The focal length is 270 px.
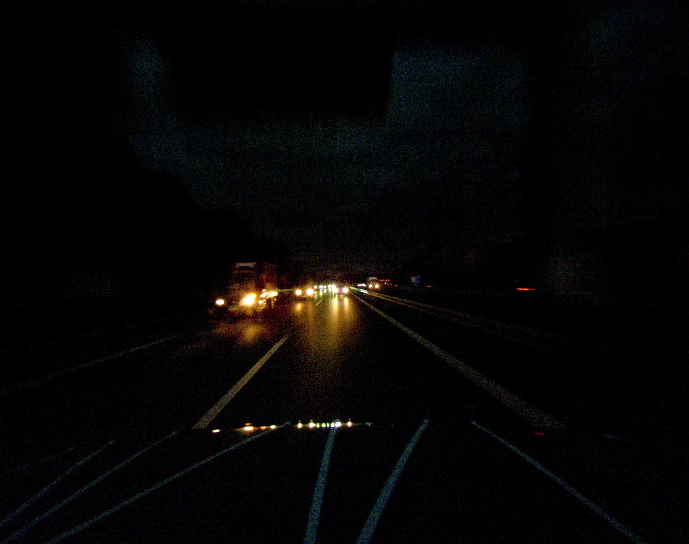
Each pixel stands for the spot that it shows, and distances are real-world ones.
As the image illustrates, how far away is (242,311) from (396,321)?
24.3ft

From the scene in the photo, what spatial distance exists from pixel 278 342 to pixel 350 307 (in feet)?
34.8

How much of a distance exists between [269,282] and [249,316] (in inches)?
117

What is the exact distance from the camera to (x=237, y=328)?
10.5 meters

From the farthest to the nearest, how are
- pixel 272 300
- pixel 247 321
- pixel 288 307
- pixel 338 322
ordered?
pixel 288 307 > pixel 272 300 > pixel 247 321 > pixel 338 322

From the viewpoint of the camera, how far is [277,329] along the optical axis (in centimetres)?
992

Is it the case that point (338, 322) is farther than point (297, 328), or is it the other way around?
point (338, 322)

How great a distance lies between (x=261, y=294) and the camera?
14.5 metres

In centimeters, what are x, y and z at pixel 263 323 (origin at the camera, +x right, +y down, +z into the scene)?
(-361, 226, 1169)

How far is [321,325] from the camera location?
34.8 feet

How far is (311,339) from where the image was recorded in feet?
26.0

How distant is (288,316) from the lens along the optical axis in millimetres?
14086

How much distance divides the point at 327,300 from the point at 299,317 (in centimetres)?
1200

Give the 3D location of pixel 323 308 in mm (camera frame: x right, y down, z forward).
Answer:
(-1417, 2397, 17499)

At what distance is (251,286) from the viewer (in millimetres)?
14823

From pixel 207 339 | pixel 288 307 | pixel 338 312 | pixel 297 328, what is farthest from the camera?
pixel 288 307

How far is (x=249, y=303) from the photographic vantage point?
1326cm

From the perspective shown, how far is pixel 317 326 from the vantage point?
409 inches

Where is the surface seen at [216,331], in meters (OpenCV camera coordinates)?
(-4.81, 2.24, 9.81)

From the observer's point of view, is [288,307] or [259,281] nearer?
[259,281]

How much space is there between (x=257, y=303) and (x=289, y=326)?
4.12m

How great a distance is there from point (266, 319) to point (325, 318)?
2.92 meters
